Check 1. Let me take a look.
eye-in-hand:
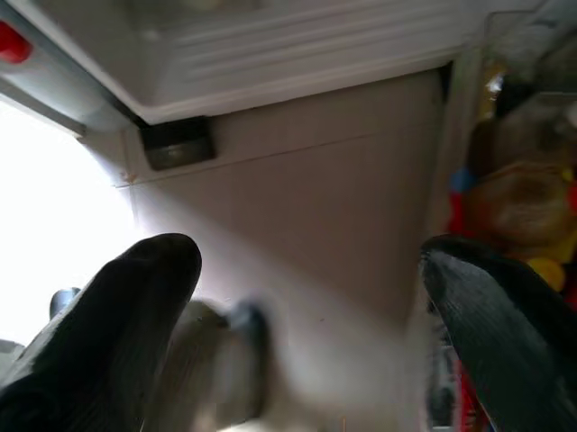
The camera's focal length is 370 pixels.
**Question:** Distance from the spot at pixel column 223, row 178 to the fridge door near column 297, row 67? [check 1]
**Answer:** About 22.7 cm.

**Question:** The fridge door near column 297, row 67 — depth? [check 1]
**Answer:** About 58.2 cm.

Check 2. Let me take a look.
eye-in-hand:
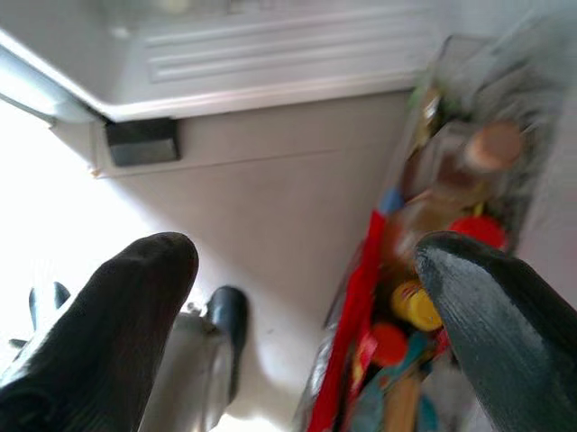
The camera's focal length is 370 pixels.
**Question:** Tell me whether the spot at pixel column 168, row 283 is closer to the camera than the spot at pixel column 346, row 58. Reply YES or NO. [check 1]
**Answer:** YES.

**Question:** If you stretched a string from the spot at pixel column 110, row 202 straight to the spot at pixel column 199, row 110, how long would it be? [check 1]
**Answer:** About 23.3 cm.

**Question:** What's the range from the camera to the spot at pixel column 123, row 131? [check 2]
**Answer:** About 61.9 cm.

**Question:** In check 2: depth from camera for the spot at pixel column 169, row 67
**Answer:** About 55.7 cm.

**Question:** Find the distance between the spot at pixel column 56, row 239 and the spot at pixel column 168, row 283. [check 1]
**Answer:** About 68.4 cm.

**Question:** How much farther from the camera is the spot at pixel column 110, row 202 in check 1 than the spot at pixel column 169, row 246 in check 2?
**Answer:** 56.2 cm.

